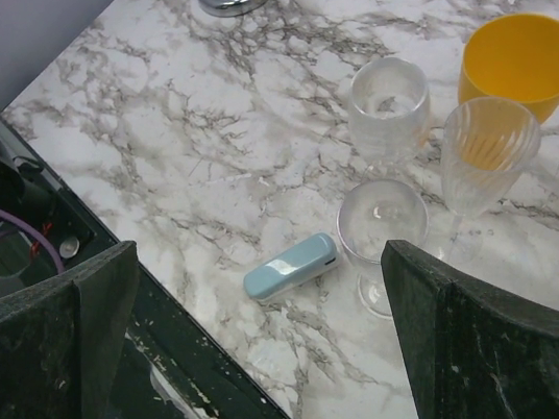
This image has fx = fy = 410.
Is the blue case located at (313, 256) positioned to the left or right of the gripper in this frame?
Answer:
Right
how far is the hand from the yellow cup located at (524, 58) at the finger tips
Don't use digits.
Answer:
Twelve inches
What depth does the camera see the blue case located at (313, 256) at? Don't use digits.
Answer:
Sixteen inches
